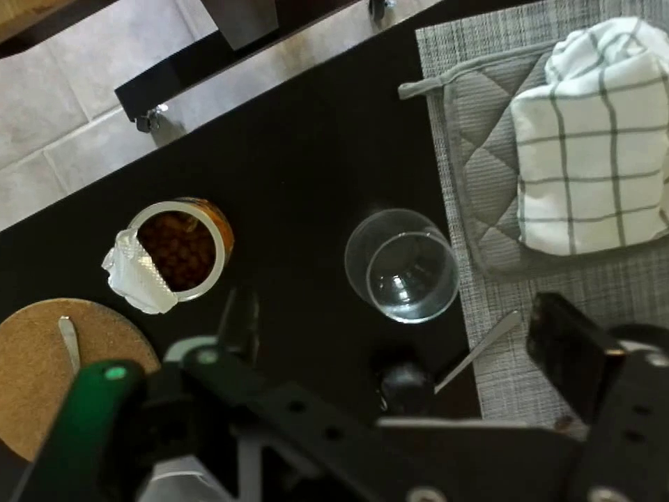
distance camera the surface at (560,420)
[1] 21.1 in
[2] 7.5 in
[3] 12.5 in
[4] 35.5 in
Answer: 1
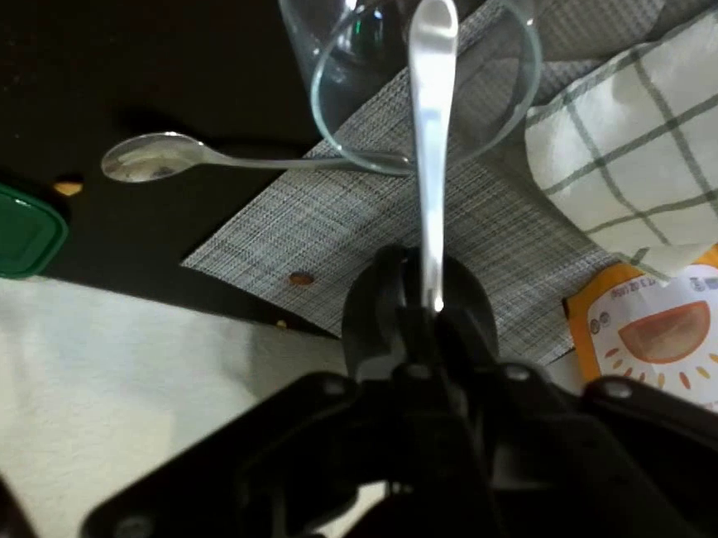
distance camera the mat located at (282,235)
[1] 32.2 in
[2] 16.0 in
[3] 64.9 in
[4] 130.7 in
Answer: 2
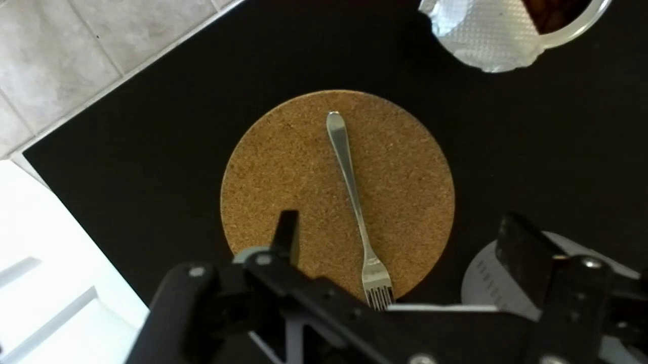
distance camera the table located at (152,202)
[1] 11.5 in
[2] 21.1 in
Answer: 1
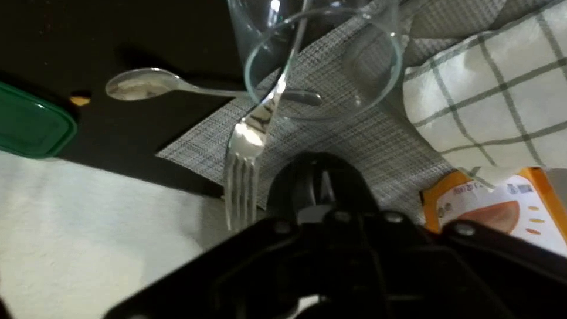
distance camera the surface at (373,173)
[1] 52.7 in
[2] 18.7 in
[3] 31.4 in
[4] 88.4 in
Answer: 2
